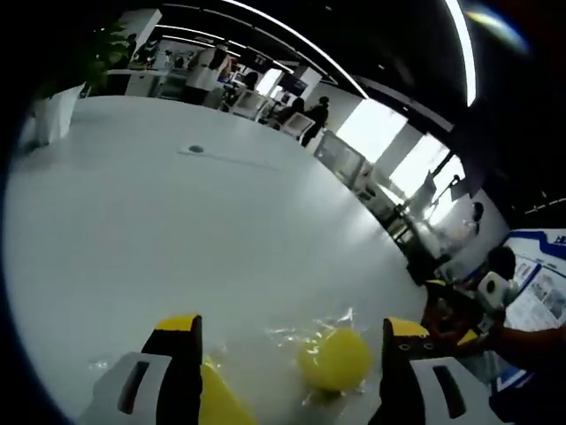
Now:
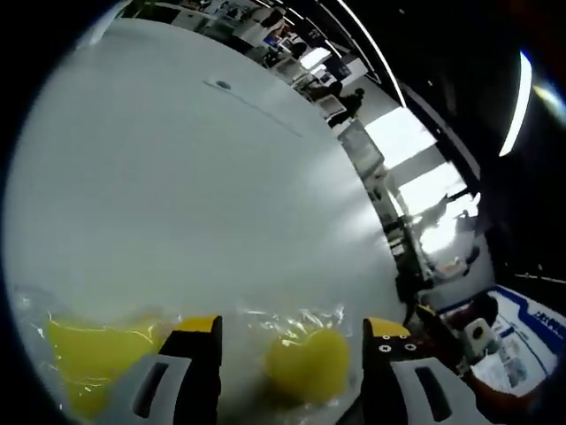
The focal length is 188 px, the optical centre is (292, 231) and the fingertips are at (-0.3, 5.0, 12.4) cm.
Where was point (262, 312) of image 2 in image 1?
[284, 330]
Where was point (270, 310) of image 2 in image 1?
[290, 326]
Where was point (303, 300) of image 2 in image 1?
[319, 310]
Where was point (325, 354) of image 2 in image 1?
[340, 349]
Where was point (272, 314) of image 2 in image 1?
[291, 329]
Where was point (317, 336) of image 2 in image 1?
[332, 337]
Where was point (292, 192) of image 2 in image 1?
[285, 223]
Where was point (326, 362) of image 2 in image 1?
[344, 355]
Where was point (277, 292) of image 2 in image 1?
[292, 311]
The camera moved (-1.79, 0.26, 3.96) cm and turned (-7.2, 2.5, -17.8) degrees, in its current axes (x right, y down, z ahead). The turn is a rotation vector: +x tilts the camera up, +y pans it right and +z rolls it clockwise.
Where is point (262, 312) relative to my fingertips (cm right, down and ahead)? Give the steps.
Same point in image 1: (284, 330)
Lens distortion: too large to triangulate
Depth ≈ 15.8 cm
Right of the camera ≈ -2.8 cm
Down from the camera ≈ 7.4 cm
Offset = (right, down, depth) - fingertips = (-2.8, 7.4, 15.8) - (-0.3, 5.0, 12.4) = (-2.5, 2.4, 3.4) cm
Would the fingertips close on that exact spot? no
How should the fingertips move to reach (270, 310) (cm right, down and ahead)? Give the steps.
Same point in image 1: (290, 326)
Lens distortion: too large to triangulate
Depth ≈ 16.6 cm
Right of the camera ≈ -2.1 cm
Down from the camera ≈ 7.5 cm
Offset = (right, down, depth) - fingertips = (-2.1, 7.5, 16.6) - (-0.3, 5.0, 12.4) = (-1.8, 2.5, 4.2) cm
Would the fingertips close on that exact spot? no
